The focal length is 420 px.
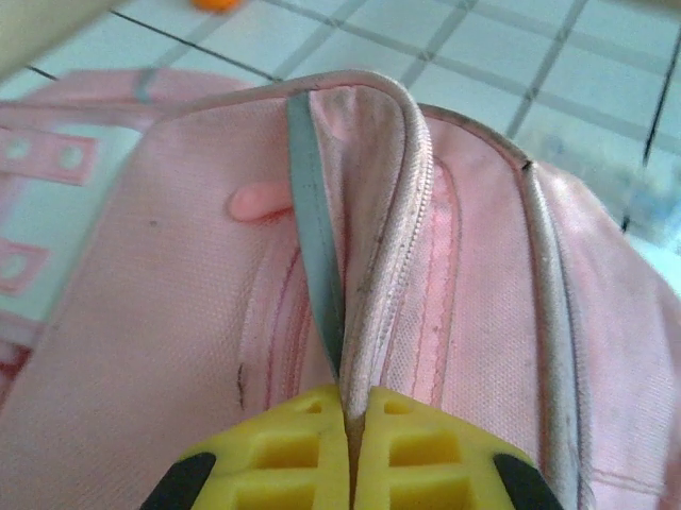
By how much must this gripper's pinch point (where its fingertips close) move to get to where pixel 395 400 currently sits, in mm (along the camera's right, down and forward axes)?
(10, -6, -11)

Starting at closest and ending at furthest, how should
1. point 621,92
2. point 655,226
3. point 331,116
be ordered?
point 331,116, point 655,226, point 621,92

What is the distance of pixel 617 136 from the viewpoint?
341 mm

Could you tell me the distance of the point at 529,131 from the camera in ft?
1.120

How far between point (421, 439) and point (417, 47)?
1.317 feet

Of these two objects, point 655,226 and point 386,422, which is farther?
point 655,226

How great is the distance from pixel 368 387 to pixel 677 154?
378mm

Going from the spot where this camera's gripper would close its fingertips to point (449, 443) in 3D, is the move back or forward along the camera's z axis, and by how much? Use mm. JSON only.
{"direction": "back", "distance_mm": 25}

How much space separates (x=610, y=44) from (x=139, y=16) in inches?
18.14

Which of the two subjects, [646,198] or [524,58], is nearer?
[646,198]

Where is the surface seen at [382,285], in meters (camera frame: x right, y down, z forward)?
(0.009, 0.006, 0.088)

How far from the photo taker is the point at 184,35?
398mm

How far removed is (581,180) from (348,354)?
0.306m

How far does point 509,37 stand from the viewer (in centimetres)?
40.5

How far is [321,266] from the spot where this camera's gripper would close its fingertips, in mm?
35

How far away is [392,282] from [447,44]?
385 millimetres

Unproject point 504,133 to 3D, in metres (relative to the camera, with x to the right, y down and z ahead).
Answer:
(0.135, -0.101, 0.340)

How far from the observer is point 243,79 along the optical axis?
367 mm

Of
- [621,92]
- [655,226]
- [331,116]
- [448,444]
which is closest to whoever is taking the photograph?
[448,444]

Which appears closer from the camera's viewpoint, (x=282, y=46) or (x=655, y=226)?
(x=655, y=226)

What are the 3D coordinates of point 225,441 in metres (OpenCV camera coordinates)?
(-0.018, 0.030, 0.068)

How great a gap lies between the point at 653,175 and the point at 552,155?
0.250 feet

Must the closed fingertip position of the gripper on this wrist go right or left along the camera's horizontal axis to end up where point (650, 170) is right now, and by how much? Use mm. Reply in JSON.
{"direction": "right", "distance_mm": 241}

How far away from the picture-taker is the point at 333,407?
0.080m

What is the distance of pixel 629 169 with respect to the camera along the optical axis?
0.323 meters

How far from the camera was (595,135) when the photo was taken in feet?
1.117

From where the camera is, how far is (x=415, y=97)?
360mm
